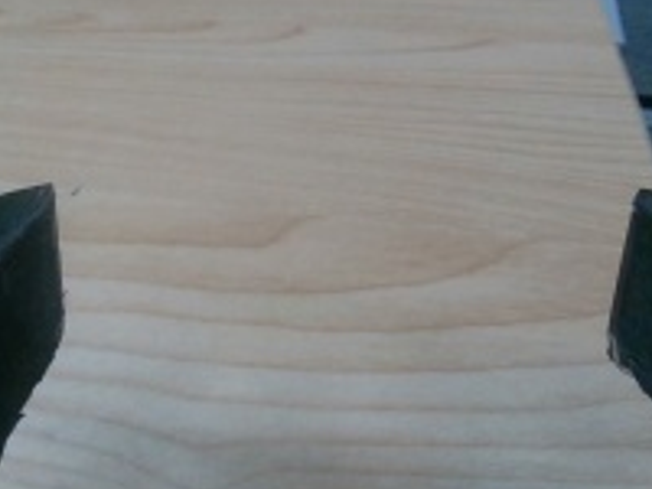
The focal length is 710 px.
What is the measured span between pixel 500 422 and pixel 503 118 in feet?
0.343

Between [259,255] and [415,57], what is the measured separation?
106mm

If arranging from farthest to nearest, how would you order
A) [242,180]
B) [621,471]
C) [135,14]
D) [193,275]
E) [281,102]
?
[135,14]
[281,102]
[242,180]
[193,275]
[621,471]

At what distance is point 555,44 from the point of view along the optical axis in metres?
0.249

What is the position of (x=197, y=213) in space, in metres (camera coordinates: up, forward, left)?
(0.008, 0.184, 0.034)

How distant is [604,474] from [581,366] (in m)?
0.024

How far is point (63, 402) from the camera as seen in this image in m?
0.143

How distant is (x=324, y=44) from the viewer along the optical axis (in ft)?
0.807

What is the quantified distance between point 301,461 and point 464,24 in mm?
179

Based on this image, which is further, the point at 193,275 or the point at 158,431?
the point at 193,275

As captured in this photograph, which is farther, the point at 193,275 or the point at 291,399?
the point at 193,275

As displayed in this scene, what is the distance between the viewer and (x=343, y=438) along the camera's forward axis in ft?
0.463

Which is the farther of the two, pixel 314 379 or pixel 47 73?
pixel 47 73

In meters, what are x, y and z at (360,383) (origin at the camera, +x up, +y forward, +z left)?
(-0.028, 0.150, -0.007)

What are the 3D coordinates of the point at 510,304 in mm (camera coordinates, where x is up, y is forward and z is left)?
(-13, 166, -41)

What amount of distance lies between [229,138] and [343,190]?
0.040 m

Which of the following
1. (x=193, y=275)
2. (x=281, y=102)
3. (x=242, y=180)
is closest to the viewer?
(x=193, y=275)

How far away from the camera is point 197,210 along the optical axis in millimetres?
185

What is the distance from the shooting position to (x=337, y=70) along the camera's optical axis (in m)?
0.235

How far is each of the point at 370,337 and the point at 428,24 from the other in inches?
5.66

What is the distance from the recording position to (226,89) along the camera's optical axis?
0.738 ft

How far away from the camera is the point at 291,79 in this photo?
230 mm

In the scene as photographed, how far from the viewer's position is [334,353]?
0.155 meters
